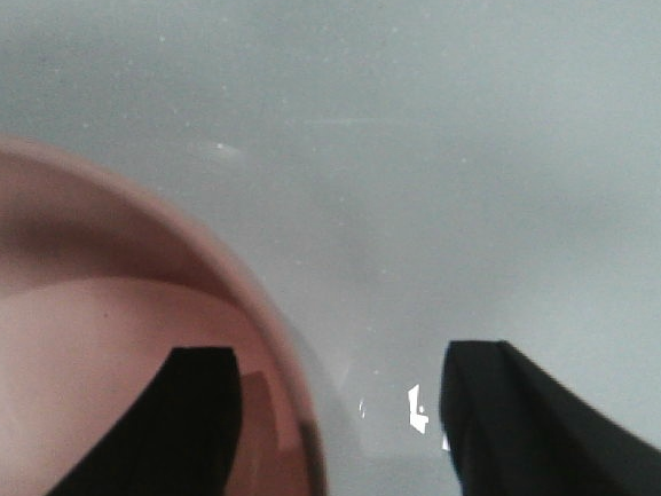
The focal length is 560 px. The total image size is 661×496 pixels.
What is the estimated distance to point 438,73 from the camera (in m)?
0.147

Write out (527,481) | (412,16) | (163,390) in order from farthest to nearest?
(412,16) → (163,390) → (527,481)

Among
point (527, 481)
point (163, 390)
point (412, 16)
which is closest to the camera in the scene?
point (527, 481)

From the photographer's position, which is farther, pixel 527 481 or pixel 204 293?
pixel 204 293

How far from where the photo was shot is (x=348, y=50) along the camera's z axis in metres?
0.146

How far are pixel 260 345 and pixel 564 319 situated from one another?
0.272ft

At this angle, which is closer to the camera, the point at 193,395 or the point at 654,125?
the point at 193,395

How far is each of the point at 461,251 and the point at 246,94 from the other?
7.1cm

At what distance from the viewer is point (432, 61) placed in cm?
14.6

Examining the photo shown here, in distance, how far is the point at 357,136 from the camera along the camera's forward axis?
0.150m

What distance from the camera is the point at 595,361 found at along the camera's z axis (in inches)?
6.21

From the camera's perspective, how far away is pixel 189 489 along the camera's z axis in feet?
0.250

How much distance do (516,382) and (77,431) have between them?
4.71 inches

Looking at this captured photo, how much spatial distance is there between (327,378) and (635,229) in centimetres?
9.3

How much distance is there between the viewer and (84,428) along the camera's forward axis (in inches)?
6.09

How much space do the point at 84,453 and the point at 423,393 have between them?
0.094m

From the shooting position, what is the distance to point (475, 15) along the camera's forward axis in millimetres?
144

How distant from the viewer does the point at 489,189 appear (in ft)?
0.496

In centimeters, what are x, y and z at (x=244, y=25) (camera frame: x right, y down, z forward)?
(-2.2, -5.7, 14.4)

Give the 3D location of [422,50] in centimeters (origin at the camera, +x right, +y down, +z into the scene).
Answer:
(2.4, -5.1, 14.6)

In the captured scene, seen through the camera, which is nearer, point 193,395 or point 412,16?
point 193,395

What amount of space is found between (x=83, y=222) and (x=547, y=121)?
0.396ft

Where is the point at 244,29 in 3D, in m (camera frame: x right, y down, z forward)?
(-0.022, -0.056, 0.145)
